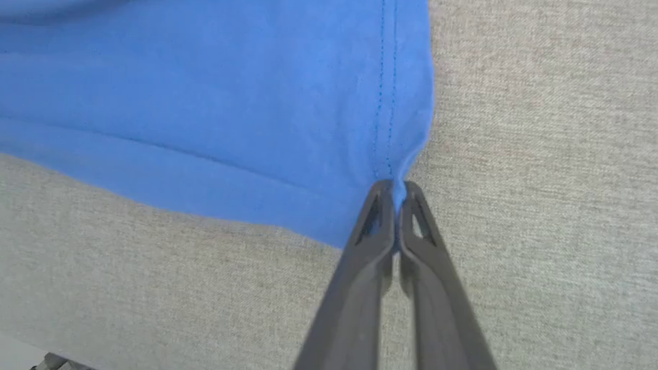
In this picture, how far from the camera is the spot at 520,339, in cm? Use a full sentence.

The range from the camera to the spot at 520,339 is 12.7 centimeters.

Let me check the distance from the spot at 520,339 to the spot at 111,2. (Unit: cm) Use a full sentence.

Between the spot at 520,339 and the spot at 111,2, the distance is 23.1 centimeters.

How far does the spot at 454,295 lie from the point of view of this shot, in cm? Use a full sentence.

Relative to the camera, the spot at 454,295 sits at a depth of 6.6 centimeters.

